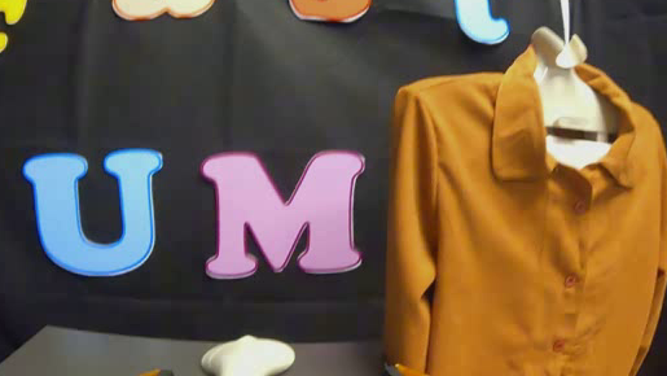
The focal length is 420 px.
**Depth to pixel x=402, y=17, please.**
Roughly 96 centimetres.

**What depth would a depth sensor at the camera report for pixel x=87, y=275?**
Roughly 82 centimetres.

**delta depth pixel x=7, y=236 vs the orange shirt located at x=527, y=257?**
Roughly 31 centimetres.

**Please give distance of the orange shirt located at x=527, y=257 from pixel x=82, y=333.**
Roughly 64 centimetres.

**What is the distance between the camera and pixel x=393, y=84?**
Roughly 96 centimetres.

